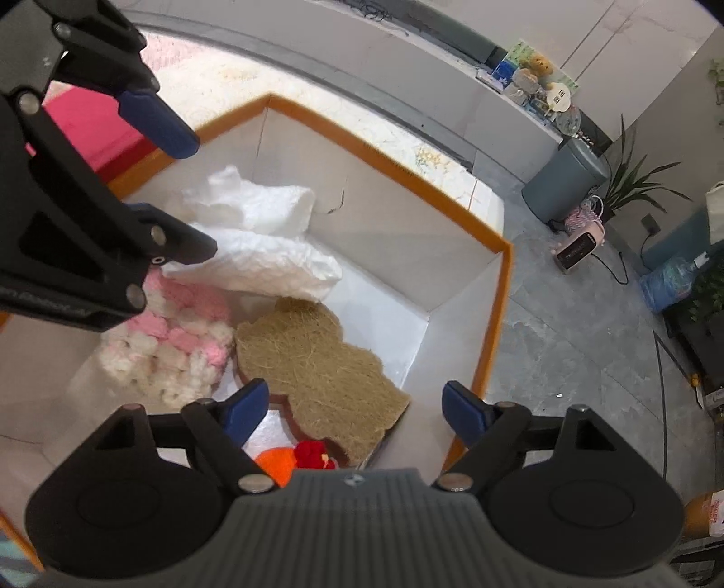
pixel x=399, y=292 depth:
30.2 centimeters
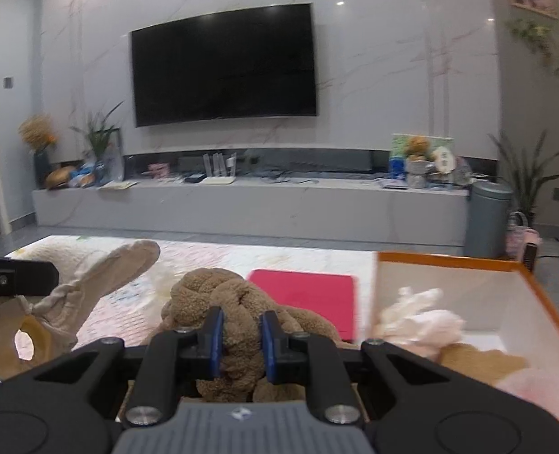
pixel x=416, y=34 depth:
159.1 centimeters
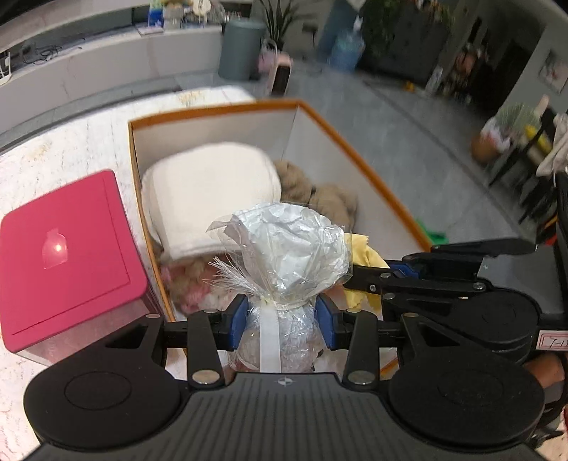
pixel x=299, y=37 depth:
169.8 centimeters
